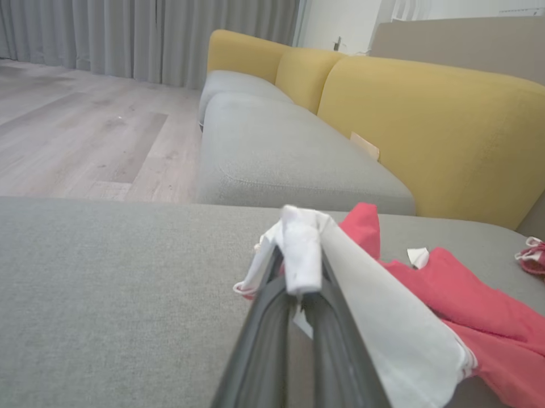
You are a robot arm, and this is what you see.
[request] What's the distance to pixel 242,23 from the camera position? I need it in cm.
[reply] 321.8 cm
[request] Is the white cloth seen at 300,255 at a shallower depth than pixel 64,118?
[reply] yes
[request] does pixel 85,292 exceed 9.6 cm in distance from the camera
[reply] yes
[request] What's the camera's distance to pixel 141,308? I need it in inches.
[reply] 8.9 in
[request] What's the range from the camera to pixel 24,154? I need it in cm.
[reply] 122.7 cm
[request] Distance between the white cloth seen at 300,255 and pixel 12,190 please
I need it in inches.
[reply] 50.4 in
